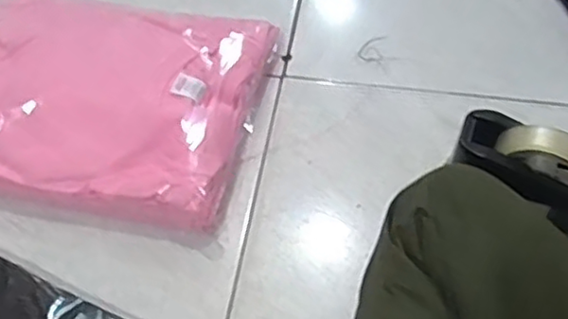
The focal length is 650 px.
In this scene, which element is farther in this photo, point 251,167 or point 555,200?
point 251,167

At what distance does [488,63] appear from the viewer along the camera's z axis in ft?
2.68

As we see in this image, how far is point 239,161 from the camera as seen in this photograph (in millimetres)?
712

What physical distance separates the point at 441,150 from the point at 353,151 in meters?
0.10

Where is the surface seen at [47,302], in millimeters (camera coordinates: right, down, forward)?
(-211, 127, 621)

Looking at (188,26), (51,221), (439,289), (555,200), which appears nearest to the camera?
(439,289)

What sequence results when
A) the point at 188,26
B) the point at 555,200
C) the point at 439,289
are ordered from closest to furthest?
1. the point at 439,289
2. the point at 555,200
3. the point at 188,26

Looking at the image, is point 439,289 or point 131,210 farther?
point 131,210

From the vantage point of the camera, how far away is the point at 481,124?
0.63 m

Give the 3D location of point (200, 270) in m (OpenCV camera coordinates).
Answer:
(-0.082, 0.110, 0.675)

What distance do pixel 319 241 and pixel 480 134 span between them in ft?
0.65

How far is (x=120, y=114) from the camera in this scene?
719 mm

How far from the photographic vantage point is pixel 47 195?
0.70 metres

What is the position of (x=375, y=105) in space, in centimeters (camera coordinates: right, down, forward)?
(11.1, -6.5, 78.2)

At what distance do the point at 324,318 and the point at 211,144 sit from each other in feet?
0.69

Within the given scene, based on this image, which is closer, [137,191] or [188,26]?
[137,191]

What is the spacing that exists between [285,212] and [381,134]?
0.15m

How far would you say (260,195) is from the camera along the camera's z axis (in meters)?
0.71

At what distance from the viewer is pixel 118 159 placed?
2.270 ft

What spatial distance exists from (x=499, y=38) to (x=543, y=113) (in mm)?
135

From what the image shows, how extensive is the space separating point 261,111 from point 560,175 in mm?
336

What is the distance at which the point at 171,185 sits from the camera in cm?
67.2

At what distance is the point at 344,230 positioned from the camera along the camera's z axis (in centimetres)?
68.9
